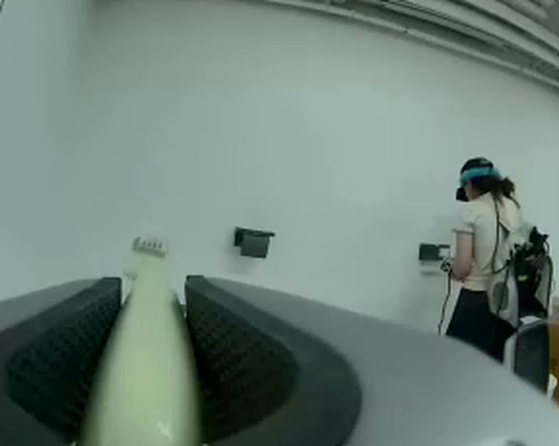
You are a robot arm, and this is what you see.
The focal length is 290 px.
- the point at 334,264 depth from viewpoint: 1.7 metres
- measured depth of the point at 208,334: 0.1 metres
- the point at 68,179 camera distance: 1.2 metres
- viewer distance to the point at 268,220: 1.6 metres
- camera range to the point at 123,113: 1.3 metres
